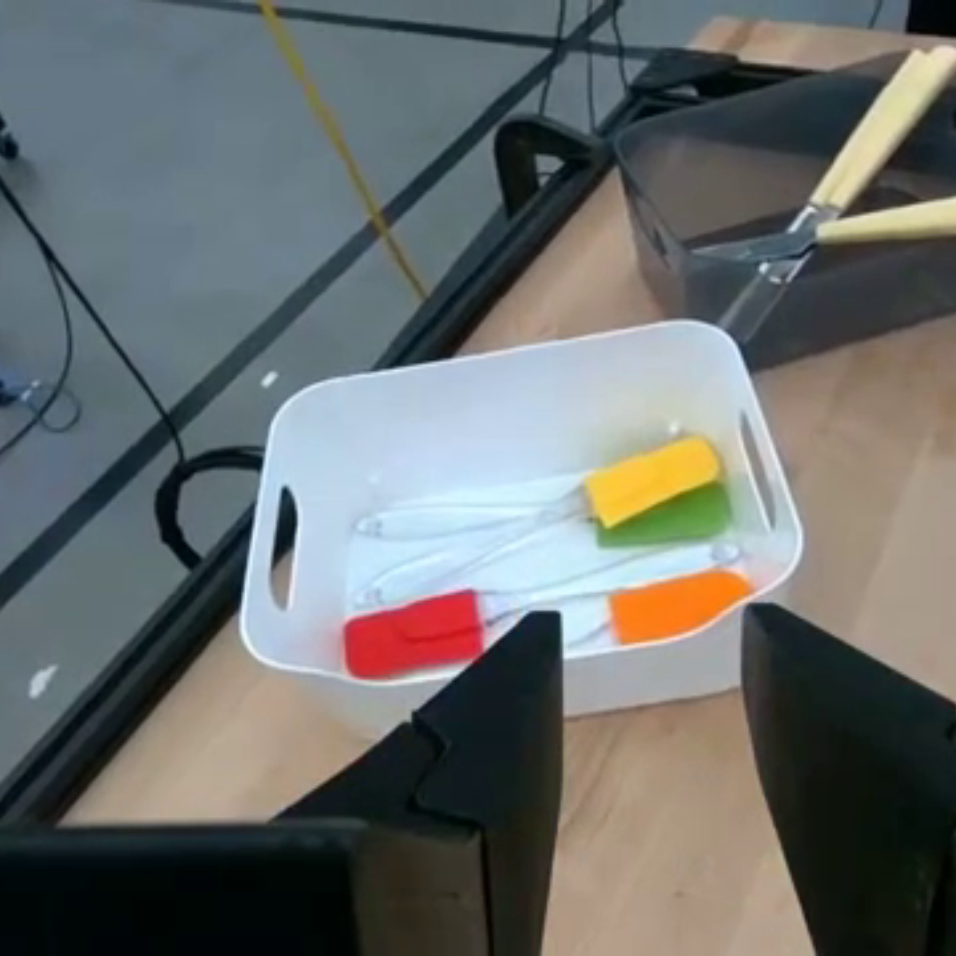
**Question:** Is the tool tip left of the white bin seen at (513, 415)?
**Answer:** no

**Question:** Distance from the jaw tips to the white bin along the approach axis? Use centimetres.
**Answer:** around 28.1 cm

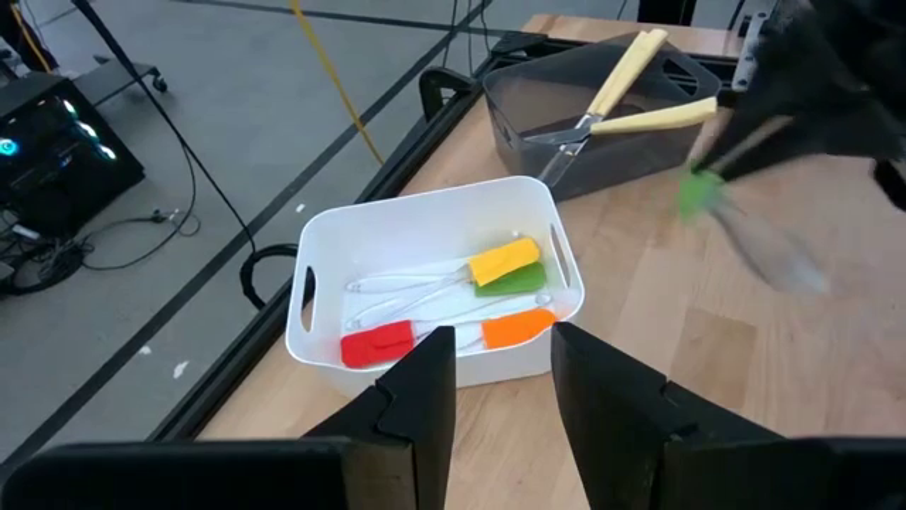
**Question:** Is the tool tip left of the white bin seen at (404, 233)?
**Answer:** no

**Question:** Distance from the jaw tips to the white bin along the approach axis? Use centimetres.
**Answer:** around 28.0 cm

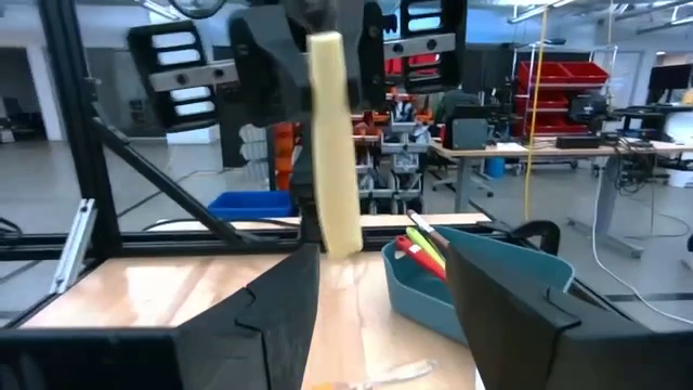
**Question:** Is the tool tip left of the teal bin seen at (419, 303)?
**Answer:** yes

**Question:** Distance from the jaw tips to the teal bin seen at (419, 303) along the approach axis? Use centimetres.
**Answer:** around 24.1 cm

